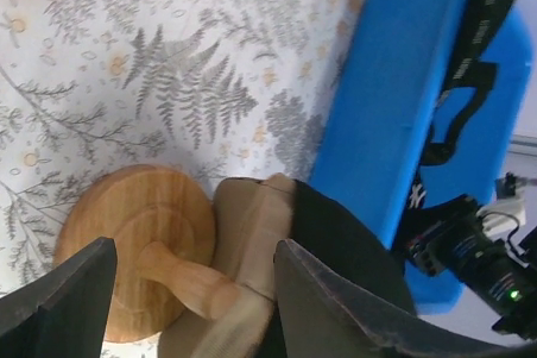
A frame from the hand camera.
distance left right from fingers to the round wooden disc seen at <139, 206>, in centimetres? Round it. 5 to the left
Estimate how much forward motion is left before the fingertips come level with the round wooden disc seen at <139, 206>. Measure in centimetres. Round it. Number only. 14
